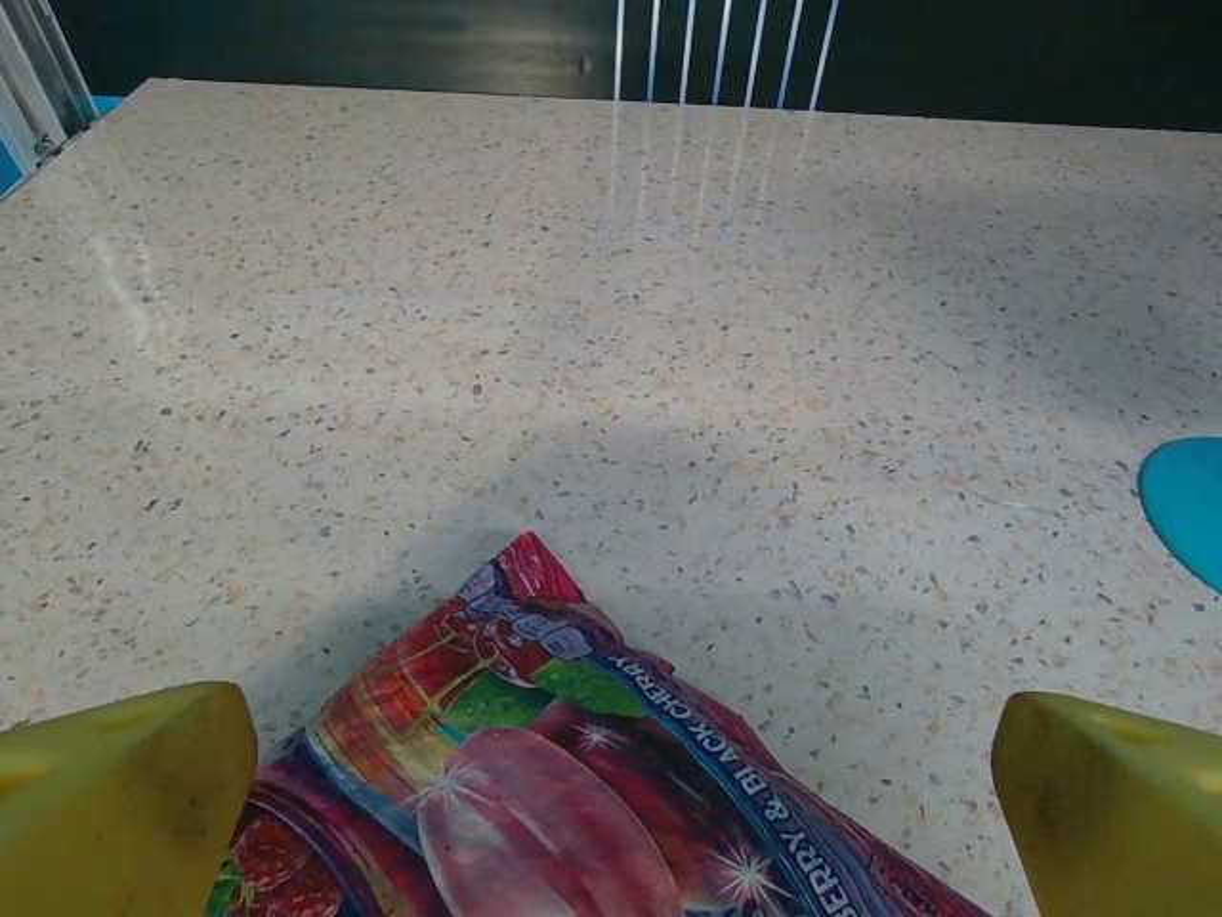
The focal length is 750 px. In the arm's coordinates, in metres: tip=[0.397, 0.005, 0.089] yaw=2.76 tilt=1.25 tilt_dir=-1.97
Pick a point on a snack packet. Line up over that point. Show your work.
Snack packet: pixel (573, 765)
Where the gripper would land: (607, 839)
Gap right in the picture ~ -0.006 m
Gap up in the picture ~ 0.013 m
Picture right, in the arm's axes = (cos(yaw), sin(yaw)) = (cos(2.76), sin(2.76)) = (-0.928, 0.372)
Picture up, in the arm's axes = (-sin(yaw), cos(yaw)) = (-0.372, -0.928)
Move = gap right * picture right + gap up * picture up = -0.006 * (-0.928, 0.372) + 0.013 * (-0.372, -0.928) = (0.001, -0.014) m
Target = tip + move = (0.397, 0.005) + (0.001, -0.014) = (0.398, -0.009) m
Length of the move = sqrt(0.001**2 + (-0.014)**2) = 0.014 m
Lined up before the move (within 0.02 m)? 0.014 < 0.02, so yes
